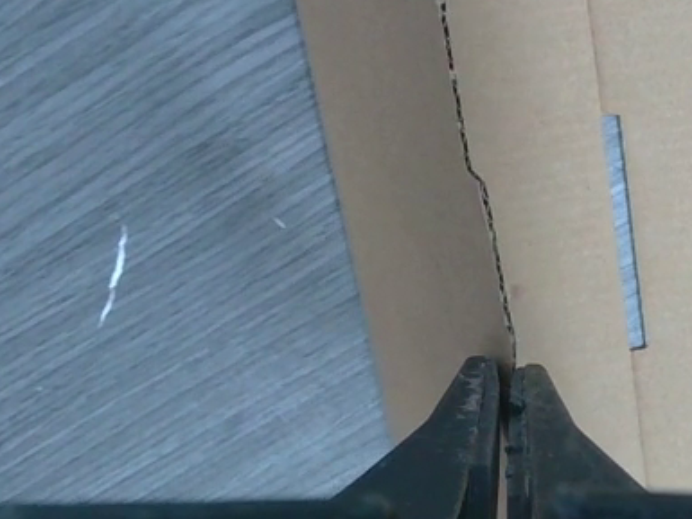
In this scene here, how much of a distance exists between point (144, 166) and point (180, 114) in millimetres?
15

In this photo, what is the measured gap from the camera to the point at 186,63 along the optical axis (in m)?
0.186

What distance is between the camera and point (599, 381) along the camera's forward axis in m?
0.197

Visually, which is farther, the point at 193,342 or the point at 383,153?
the point at 193,342

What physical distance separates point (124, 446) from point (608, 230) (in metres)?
0.135

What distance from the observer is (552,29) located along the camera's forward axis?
6.96 inches

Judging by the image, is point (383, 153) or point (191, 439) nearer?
point (383, 153)

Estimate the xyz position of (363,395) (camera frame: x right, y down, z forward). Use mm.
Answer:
(5, 35, 201)

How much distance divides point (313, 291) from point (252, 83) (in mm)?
51

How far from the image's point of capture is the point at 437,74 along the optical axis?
0.513 feet

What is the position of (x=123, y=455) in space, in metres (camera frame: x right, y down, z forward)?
(-0.055, 0.050, 0.213)

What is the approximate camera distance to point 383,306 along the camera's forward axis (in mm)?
191

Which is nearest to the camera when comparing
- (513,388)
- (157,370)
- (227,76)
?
(513,388)

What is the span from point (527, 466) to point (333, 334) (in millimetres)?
112

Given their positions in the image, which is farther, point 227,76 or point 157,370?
point 157,370

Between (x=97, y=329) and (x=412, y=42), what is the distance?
105 mm

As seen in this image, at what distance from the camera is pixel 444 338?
0.563 feet

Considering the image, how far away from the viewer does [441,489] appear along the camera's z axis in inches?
3.20

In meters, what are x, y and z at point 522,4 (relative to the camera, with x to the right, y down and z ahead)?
(0.041, -0.059, 0.176)

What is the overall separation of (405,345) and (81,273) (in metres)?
0.079

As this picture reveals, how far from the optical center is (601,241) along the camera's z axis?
18.8cm

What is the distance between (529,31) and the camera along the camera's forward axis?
0.178 meters

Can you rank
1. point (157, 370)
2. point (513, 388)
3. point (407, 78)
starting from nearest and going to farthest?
1. point (513, 388)
2. point (407, 78)
3. point (157, 370)
